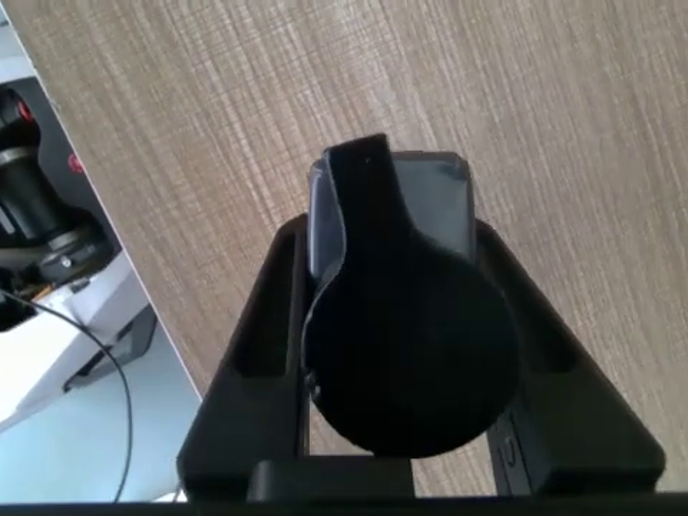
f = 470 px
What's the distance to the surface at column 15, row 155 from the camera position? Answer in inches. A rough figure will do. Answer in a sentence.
The surface at column 15, row 155 is at a depth of 29 in.

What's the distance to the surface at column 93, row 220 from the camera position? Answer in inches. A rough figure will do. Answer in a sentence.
The surface at column 93, row 220 is at a depth of 30 in.

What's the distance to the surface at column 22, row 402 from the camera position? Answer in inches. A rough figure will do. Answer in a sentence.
The surface at column 22, row 402 is at a depth of 30 in.

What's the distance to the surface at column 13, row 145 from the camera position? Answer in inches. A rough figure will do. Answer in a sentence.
The surface at column 13, row 145 is at a depth of 29 in.

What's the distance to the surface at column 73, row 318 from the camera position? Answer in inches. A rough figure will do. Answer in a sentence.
The surface at column 73, row 318 is at a depth of 29 in.

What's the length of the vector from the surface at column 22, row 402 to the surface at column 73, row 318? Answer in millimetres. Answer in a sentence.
The Euclidean distance from the surface at column 22, row 402 to the surface at column 73, row 318 measures 164 mm.

